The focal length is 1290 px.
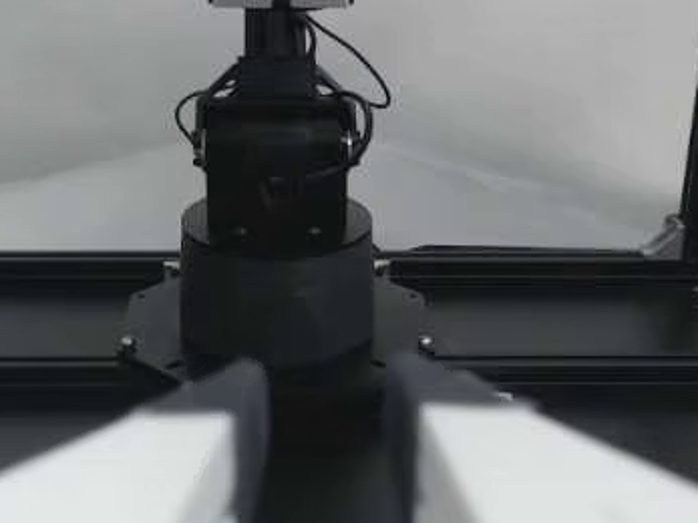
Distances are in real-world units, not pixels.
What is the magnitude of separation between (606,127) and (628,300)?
14.3cm

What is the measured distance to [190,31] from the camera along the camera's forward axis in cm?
91.2

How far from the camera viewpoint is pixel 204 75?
927 mm

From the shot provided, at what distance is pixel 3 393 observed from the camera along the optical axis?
0.74 m

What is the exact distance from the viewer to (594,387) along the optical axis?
0.77m

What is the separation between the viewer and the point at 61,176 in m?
0.95

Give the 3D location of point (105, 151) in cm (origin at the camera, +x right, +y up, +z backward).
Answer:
(-17.9, 8.1, -94.2)

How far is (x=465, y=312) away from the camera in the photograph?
0.86m

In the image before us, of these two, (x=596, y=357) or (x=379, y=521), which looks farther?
(x=596, y=357)

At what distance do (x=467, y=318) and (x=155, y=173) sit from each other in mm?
266

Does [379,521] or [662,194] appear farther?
[662,194]

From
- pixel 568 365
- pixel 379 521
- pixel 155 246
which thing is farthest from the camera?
pixel 155 246

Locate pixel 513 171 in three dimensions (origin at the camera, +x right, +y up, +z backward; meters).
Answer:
(0.123, 0.067, -0.964)

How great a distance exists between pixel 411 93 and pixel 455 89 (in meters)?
0.03

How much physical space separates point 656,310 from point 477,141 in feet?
0.61

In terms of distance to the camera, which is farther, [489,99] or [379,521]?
[489,99]

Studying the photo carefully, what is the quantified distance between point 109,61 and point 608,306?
388 millimetres

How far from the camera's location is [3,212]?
950mm

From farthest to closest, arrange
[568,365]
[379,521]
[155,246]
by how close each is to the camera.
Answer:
[155,246]
[568,365]
[379,521]

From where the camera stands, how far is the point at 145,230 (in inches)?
38.23

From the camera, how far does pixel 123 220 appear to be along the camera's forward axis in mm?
966

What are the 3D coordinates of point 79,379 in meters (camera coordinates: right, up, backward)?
(-0.157, -0.069, -0.742)

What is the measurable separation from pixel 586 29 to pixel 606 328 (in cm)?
22.1
